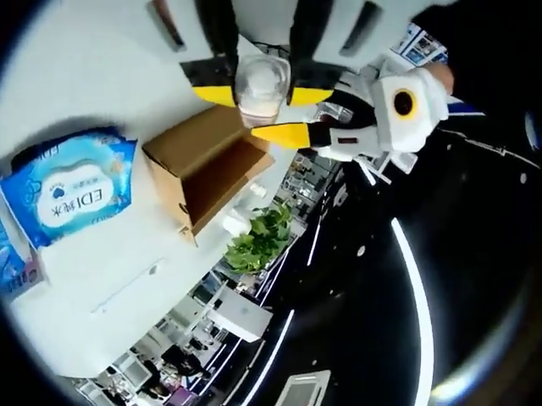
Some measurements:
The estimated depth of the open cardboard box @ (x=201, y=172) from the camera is 15.7 in.
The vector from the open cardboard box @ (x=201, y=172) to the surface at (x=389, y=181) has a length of 89.1 in.
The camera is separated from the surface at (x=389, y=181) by 72.5 in.
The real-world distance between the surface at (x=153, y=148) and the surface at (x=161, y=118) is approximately 1.8 in.
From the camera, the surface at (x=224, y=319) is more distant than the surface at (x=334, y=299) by 55.3 in.
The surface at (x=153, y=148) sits 8.5 in from the camera.
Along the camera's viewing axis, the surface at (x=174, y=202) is 10.3 in out.
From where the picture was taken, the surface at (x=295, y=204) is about 204.9 in away.
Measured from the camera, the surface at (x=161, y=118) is 8.7 in away.
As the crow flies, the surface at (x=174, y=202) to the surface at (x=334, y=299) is 142.8 in.
